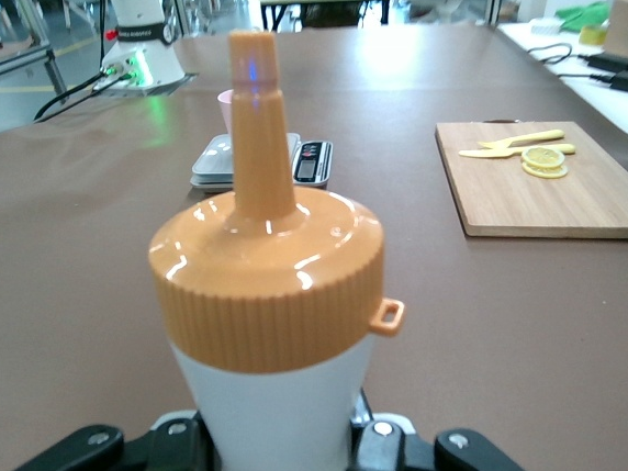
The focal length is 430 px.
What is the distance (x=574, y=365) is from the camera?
0.347 m

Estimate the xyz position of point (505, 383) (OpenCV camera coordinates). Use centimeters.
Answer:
(15.5, 12.0, 33.7)

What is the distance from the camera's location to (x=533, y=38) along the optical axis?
4.356 ft

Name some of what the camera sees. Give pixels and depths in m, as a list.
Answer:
- sauce [267, 338]: 0.075 m

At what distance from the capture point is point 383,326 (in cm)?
8.4

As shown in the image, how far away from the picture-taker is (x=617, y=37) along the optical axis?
3.510 feet

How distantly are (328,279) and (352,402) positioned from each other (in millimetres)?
48

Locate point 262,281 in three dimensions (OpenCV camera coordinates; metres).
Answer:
(-0.009, 0.008, 0.073)

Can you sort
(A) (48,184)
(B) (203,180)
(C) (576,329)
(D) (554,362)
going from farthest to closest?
1. (A) (48,184)
2. (B) (203,180)
3. (C) (576,329)
4. (D) (554,362)

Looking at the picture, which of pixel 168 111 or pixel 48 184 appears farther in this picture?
pixel 168 111

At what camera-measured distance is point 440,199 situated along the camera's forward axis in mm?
572

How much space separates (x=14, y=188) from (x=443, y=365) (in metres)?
0.699

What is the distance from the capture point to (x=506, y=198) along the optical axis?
0.534 metres

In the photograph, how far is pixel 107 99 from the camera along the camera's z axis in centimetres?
106.2

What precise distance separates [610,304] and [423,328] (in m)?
0.185

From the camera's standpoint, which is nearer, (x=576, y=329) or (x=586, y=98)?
(x=576, y=329)

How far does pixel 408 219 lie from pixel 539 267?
0.529 feet

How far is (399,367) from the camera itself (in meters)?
0.358
